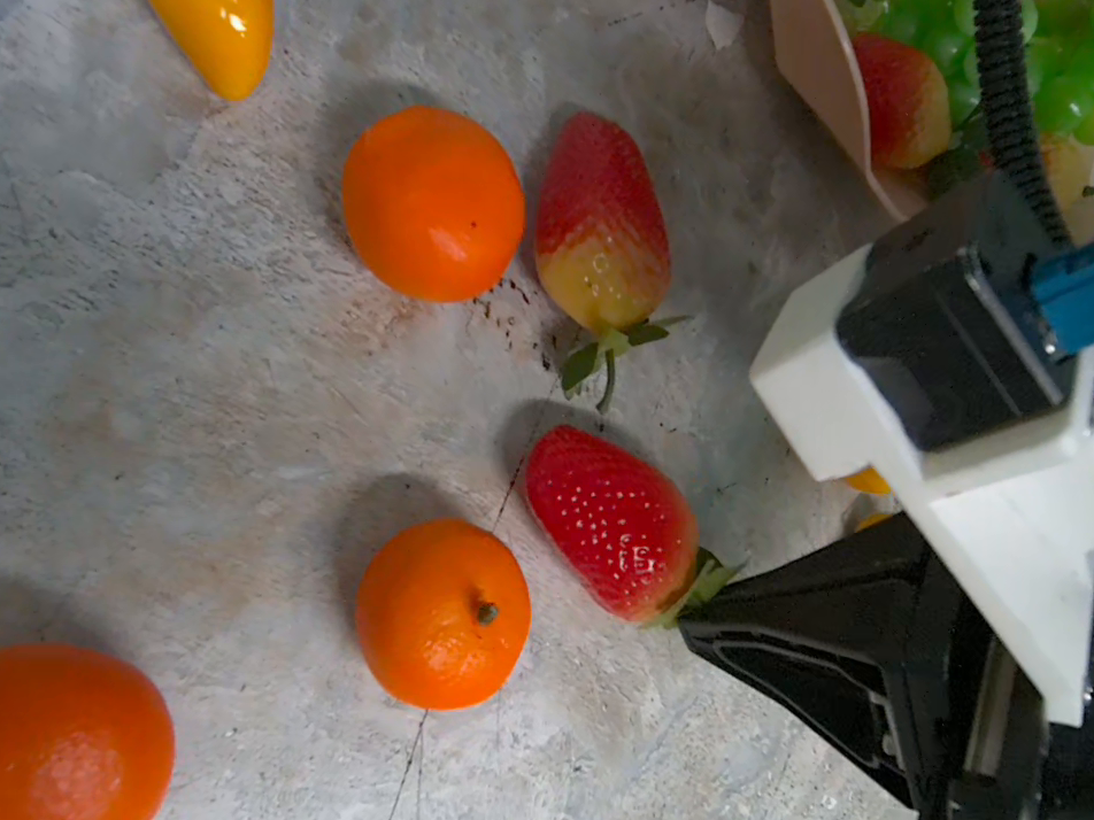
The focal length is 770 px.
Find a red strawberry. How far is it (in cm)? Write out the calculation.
Pixel: (611, 524)
Edges: (554, 429), (680, 609)
Size in the image = sqrt((680 - 554)^2 + (609 - 429)^2) = 220 px
Actual size ≈ 6.1 cm
Distance = focal length * actual size / size in the image = 770 * 6.1 / 220 = 21.4 cm
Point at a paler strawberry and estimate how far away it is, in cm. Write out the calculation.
Pixel: (600, 222)
Edges: (573, 117), (623, 350)
Size in the image = sqrt((623 - 573)^2 + (350 - 117)^2) = 238 px
Actual size ≈ 6.2 cm
Distance = focal length * actual size / size in the image = 770 * 6.2 / 238 = 20.1 cm
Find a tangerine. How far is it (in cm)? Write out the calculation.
Pixel: (434, 205)
Edges: (351, 242), (515, 171)
Size in the image = sqrt((515 - 351)^2 + (242 - 171)^2) = 179 px
Actual size ≈ 4.1 cm
Distance = focal length * actual size / size in the image = 770 * 4.1 / 179 = 17.6 cm
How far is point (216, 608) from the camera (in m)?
0.172
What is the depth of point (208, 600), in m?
0.171
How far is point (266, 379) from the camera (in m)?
0.179
